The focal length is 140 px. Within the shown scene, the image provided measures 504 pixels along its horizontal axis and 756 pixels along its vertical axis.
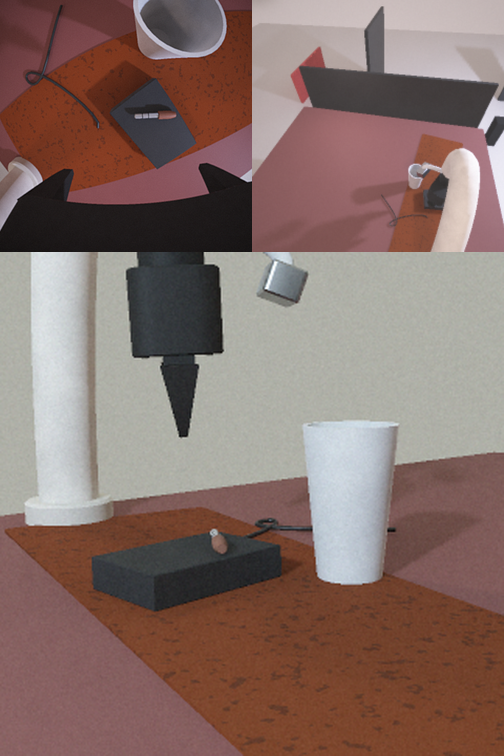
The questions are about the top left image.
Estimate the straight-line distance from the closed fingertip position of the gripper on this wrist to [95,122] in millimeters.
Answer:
123

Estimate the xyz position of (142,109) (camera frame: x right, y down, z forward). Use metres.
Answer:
(0.022, -0.020, 0.177)

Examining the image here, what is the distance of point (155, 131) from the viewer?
186mm

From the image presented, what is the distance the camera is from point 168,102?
17.3 centimetres

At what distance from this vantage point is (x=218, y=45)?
7.1 centimetres

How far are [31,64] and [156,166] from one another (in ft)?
0.847

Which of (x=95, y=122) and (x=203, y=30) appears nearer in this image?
(x=203, y=30)

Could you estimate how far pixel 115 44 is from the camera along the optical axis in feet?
0.556

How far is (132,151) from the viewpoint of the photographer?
225 millimetres

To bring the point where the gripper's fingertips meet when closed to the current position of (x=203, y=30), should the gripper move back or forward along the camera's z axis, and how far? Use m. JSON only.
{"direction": "back", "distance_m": 0.018}

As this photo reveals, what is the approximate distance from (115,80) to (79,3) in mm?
137

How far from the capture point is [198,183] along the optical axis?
25.5 centimetres

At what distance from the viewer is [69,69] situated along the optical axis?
0.594 feet

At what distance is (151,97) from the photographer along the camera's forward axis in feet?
0.561

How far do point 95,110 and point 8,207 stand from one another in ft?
0.736

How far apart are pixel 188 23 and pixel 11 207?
0.355 meters

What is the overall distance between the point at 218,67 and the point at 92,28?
0.198 meters

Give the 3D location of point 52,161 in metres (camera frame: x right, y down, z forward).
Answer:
(-0.138, 0.067, 0.237)

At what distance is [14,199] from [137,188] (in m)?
0.236

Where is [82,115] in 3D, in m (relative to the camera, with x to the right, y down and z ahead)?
(-0.065, -0.016, 0.205)

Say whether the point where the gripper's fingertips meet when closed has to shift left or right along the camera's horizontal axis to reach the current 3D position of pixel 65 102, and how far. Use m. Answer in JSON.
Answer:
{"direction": "left", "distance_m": 0.102}

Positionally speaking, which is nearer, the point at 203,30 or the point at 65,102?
the point at 203,30

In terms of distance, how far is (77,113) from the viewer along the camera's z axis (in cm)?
20.4
